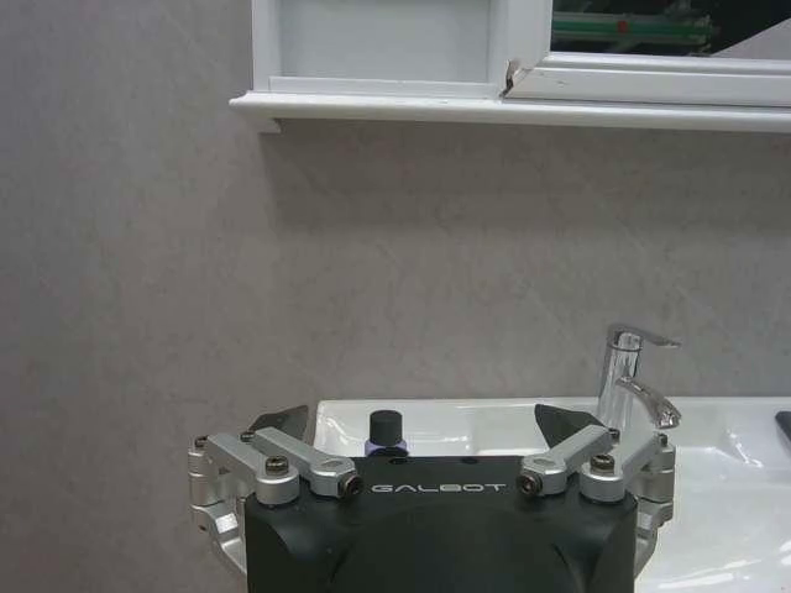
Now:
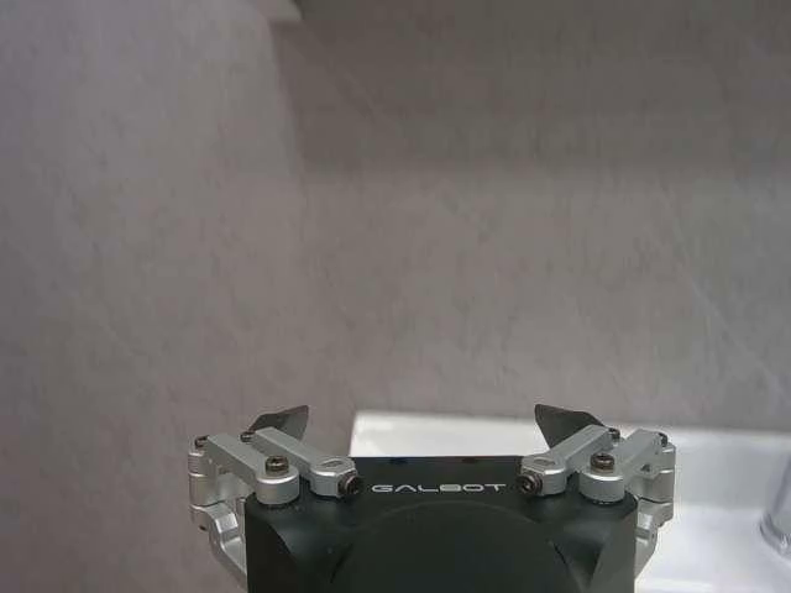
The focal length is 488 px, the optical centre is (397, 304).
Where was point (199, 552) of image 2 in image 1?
[188, 526]
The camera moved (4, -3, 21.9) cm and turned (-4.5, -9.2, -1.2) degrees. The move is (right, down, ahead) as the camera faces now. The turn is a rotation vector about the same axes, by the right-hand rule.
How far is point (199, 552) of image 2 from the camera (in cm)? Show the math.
In image 1: (188, 526)
Lens distortion: small
Corrected for the turn = (188, 526) rotated by (4.5, 9.2, 1.2) degrees = (276, 468)
Parallax in y = 468 - 552 = -84 px
Pixels from centre = 468 - 304 = 164 px
Depth = (focal length × move down - pixels from centre × move ahead) / parallax = (488 × (-3) - 164 × 21.9) / (-84) = (-1464 - 3591.6) / (-84) = -5055.6 / (-84) = 60.2 cm
